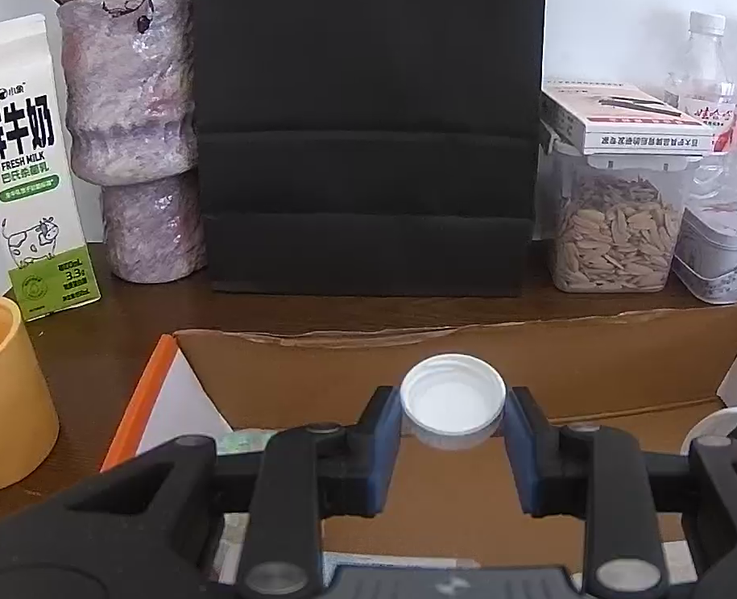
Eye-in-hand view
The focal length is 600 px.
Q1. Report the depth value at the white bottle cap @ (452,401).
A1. 15.8 centimetres or so.

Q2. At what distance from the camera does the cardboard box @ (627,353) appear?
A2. Approximately 30.5 centimetres.

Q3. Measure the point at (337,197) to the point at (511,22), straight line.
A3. Roughly 17.9 centimetres in a straight line.

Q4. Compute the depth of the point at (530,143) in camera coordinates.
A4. The camera is 40.7 centimetres from the point at (530,143).

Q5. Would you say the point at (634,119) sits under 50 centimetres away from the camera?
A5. Yes.

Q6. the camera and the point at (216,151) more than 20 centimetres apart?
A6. Yes.

